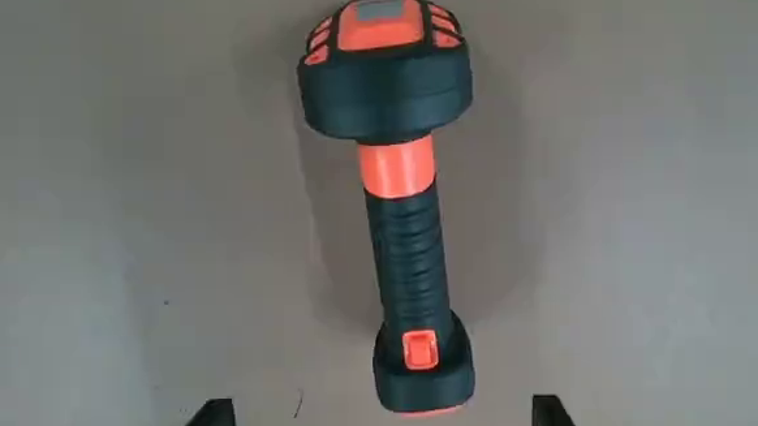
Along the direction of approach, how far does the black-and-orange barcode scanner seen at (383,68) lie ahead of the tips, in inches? around 1.5 in
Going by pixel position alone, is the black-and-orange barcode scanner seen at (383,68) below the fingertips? no
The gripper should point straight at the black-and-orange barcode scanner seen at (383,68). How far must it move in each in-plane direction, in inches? 0.1 in left; 4.2 in up
